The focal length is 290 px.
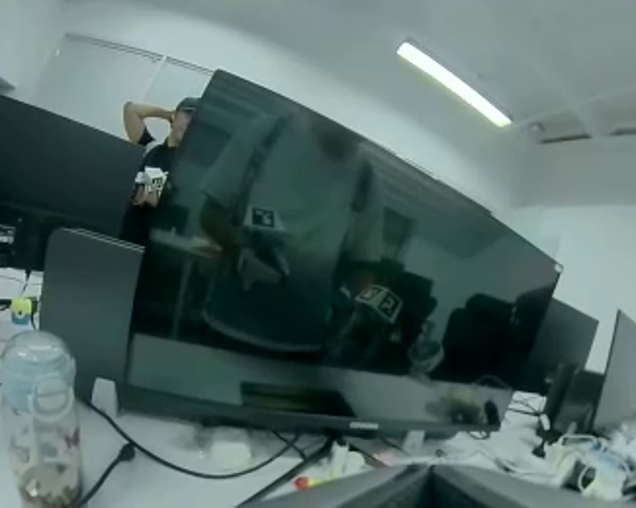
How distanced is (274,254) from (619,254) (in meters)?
3.32

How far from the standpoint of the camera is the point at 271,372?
0.35 metres

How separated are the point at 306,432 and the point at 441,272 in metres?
0.36

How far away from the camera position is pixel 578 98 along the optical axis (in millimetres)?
2248

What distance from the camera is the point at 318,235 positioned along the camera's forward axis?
347 mm

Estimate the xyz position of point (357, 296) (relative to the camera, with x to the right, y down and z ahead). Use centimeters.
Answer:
(4.7, 5.1, 36.1)

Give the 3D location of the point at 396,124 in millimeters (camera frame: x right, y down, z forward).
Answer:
(765, -1432, 3102)

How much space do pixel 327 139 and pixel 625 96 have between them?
3.71 m

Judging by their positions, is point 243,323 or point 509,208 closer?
point 243,323

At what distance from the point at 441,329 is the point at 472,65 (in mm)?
3518

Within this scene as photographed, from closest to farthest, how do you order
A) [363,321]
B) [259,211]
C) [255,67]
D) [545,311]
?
[259,211]
[363,321]
[545,311]
[255,67]

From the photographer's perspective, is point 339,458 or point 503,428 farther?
point 503,428

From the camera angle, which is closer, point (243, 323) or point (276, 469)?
point (243, 323)

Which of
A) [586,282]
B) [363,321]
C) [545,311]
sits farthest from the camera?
[586,282]

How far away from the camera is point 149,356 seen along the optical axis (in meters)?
0.32

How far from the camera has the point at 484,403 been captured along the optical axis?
426mm

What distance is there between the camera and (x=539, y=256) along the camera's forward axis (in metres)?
0.43

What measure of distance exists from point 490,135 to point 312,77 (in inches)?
87.54

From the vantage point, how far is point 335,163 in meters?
0.35

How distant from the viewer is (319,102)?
116.98 inches

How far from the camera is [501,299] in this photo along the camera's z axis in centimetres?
41.5

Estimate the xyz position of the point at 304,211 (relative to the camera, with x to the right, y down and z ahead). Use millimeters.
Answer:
(-16, -46, 342)

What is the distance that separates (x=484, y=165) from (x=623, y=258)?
2.00 metres
